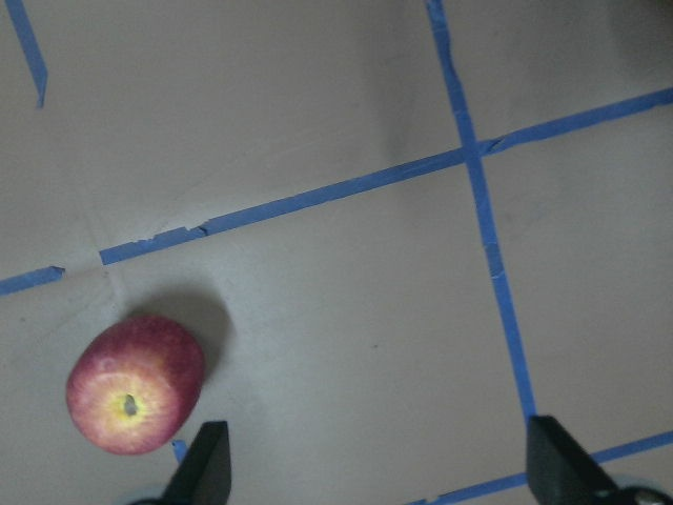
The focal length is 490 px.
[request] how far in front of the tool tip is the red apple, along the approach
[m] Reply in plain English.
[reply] About 0.106 meters, forward only.
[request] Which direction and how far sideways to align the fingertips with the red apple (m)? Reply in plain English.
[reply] Looks like 0.123 meters to the left.
